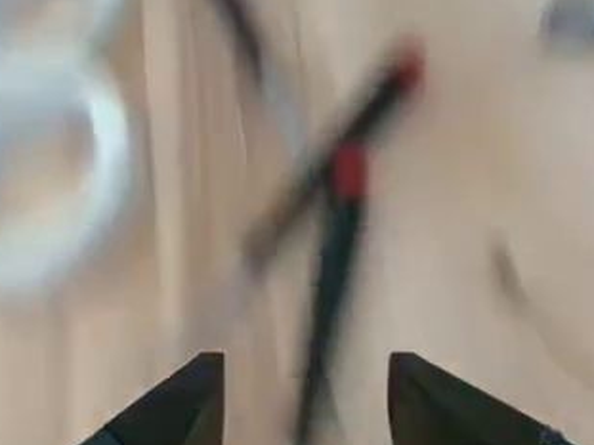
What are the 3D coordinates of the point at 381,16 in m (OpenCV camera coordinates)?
(0.037, -0.092, 0.287)

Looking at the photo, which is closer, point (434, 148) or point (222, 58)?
point (434, 148)

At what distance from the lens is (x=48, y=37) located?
1.040 feet

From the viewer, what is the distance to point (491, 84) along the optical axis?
0.838 ft

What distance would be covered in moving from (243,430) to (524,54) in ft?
0.602

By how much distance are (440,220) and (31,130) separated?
0.208 m

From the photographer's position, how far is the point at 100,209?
0.256 metres

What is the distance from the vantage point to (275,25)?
30.1 cm

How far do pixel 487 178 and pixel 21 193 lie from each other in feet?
0.703

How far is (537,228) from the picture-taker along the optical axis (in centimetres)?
22.4

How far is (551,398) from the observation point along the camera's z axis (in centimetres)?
19.7

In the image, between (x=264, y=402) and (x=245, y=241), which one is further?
(x=245, y=241)

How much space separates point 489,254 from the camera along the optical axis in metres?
0.223

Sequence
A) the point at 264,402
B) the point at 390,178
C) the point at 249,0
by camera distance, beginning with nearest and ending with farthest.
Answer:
the point at 264,402 → the point at 390,178 → the point at 249,0

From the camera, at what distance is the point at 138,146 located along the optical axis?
0.917ft

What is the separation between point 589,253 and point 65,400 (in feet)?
0.665

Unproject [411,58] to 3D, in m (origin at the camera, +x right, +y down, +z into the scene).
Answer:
(0.048, -0.069, 0.271)

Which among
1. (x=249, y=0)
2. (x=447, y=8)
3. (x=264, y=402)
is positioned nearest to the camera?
(x=264, y=402)

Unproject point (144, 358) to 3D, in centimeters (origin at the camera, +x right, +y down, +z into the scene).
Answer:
(-6.1, 5.4, 23.8)

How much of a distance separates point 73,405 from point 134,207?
0.090m

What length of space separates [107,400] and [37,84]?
0.162 meters

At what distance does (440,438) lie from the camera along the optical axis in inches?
3.20

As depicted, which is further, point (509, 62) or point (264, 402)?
point (509, 62)
